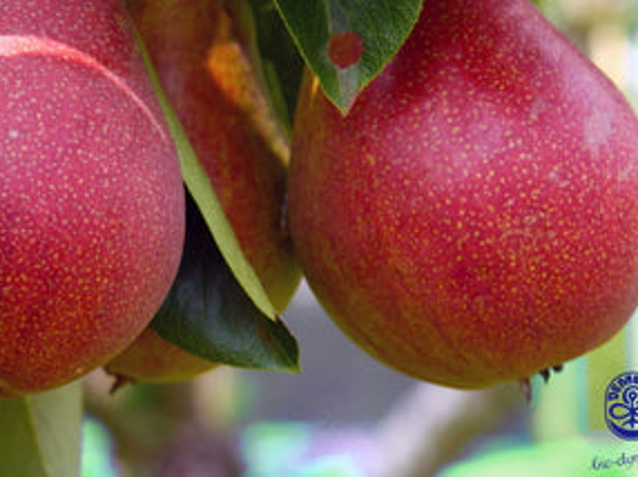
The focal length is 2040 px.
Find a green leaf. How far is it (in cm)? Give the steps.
Position in the image: (210, 201)
Endpoints: (139, 39), (266, 315)
Size in pixels = √((266 - 139)² + (315 - 39)²) = 304 px
True size ≈ 6.2 cm
Distance = focal length × true size / size in pixels = 2040 × 6.2 / 304 = 41.6 cm
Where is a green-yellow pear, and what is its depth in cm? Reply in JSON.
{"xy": [217, 128], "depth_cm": 45.0}
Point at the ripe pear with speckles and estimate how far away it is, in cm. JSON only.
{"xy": [7, 170], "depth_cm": 37.7}
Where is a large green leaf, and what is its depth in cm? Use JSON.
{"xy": [335, 5], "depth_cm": 40.7}
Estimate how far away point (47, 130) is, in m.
0.382
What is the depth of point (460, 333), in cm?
41.4
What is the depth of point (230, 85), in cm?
45.7
